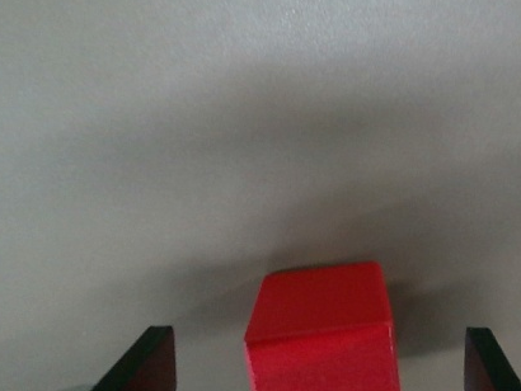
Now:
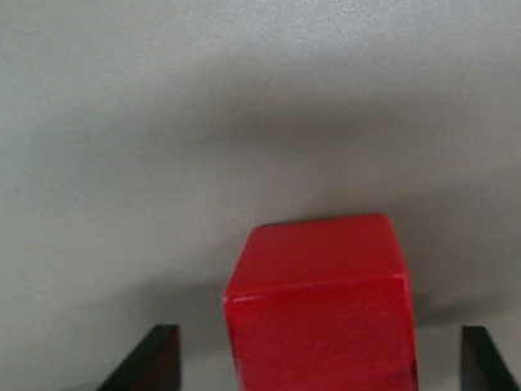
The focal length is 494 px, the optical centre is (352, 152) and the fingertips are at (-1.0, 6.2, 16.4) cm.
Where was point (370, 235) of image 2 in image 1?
[364, 285]
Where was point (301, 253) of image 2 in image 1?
[306, 302]
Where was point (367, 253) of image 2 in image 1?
[361, 303]
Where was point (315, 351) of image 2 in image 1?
[317, 385]
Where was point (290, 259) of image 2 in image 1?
[297, 307]
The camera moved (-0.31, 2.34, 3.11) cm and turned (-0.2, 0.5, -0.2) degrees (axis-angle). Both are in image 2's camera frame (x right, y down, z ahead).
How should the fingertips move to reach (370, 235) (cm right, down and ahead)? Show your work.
Match in image 1: (364, 285)
Lens distortion: small
With the camera's turn undone = (364, 285) rotated by (0.2, -0.5, 0.2) degrees = (359, 283)
Parallax in y = 283 - 235 = 48 px
Pixels from centre = 283 - 152 = 131 px
Depth = (focal length * move down - pixels from centre * move ahead) / parallax = (494 * 2.34 - 131 * 3.11) / 48 = (1155.96 - 407.41) / 48 = 748.55 / 48 = 15.6 cm
Right of the camera = (x - centre x) * depth / focal length = (370 - 352) * 15.6 / 494 = 0.6 cm
Down from the camera = (y - centre y) * depth / focal length = (235 - 152) * 15.6 / 494 = 2.6 cm
Offset = (right, down, depth) - fingertips = (0.6, 2.6, 15.6) - (-1.0, 6.2, 16.4) = (1.6, -3.6, -0.8) cm
If I closed now, would that point be between the fingertips? no
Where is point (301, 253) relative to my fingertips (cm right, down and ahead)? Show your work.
Match in image 1: (306, 302)
Lens distortion: small
With the camera's turn undone = (306, 302) rotated by (0.2, -0.5, 0.2) degrees = (301, 300)
Parallax in y = 300 - 253 = 47 px
Pixels from centre = 300 - 152 = 148 px
Depth = (focal length * move down - pixels from centre * move ahead) / parallax = (494 * 2.34 - 148 * 3.11) / 47 = (1155.96 - 460.28) / 47 = 695.68 / 47 = 14.8 cm
Right of the camera = (x - centre x) * depth / focal length = (301 - 352) * 14.8 / 494 = -1.5 cm
Down from the camera = (y - centre y) * depth / focal length = (253 - 152) * 14.8 / 494 = 3.0 cm
Offset = (right, down, depth) - fingertips = (-1.5, 3.0, 14.8) - (-1.0, 6.2, 16.4) = (-0.5, -3.2, -1.6) cm
If I closed now, would that point be between the fingertips? no
